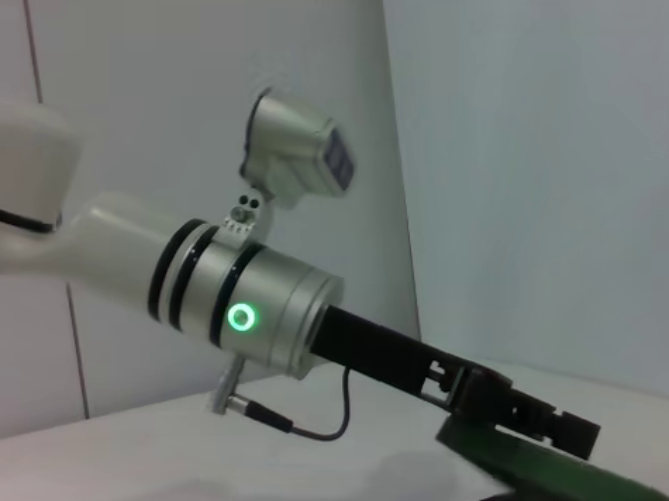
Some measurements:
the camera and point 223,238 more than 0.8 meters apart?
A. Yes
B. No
B
